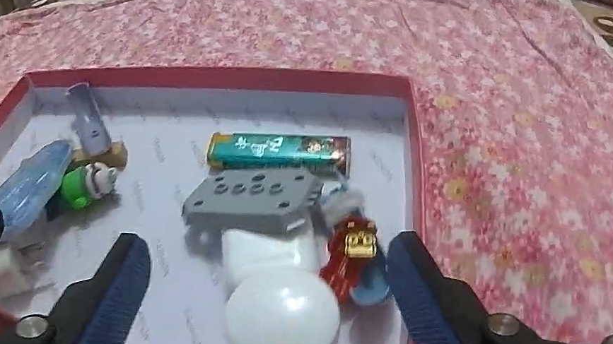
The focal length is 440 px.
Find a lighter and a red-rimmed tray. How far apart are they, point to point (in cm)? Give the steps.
Lighter: pixel (279, 150), depth ≈ 23.5 cm
Red-rimmed tray: pixel (214, 76), depth ≈ 26.9 cm
Difference across the image ≈ 5.9 cm
Depth difference = 26.9 - 23.5 = 3.4 cm
Distance = sqrt(difference across the image^2 + depth difference^2) = sqrt(5.9^2 + 3.4^2) = 6.8 cm
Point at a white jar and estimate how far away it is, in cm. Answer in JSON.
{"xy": [281, 320], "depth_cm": 13.7}
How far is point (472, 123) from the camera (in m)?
0.230
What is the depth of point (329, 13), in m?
0.410
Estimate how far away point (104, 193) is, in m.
0.229
